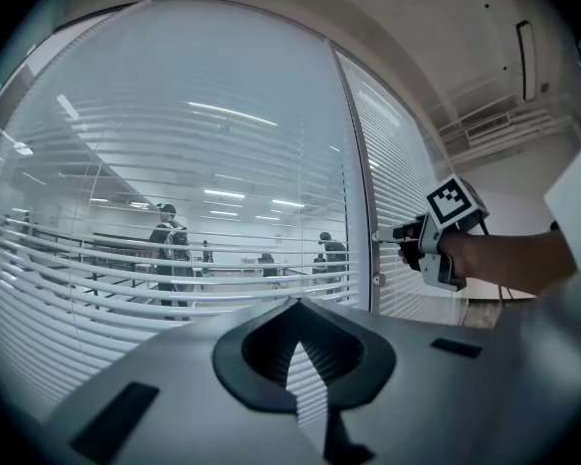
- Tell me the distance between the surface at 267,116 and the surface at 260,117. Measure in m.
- 0.017 m
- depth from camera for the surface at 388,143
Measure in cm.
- 44.0 cm
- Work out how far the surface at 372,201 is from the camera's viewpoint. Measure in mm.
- 333 mm
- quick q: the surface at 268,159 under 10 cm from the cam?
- No
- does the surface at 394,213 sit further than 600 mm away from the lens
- No
